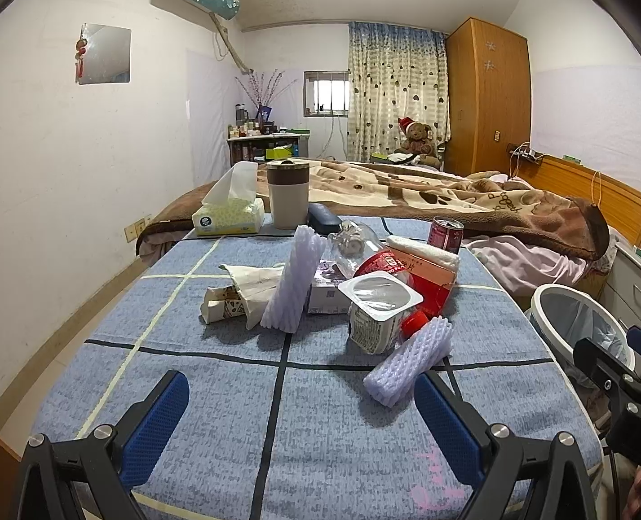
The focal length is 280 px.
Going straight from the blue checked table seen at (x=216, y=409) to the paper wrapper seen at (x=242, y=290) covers twelve centimetres.
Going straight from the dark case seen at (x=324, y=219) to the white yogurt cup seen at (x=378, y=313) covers thirty-five centimetres.
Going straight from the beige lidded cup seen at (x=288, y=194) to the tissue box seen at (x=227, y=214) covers twelve centimetres.
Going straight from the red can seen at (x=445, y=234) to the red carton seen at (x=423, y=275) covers nine centimetres.
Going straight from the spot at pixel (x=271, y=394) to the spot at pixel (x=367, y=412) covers eight centimetres.
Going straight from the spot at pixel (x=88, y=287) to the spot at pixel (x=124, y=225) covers forty-one centimetres.
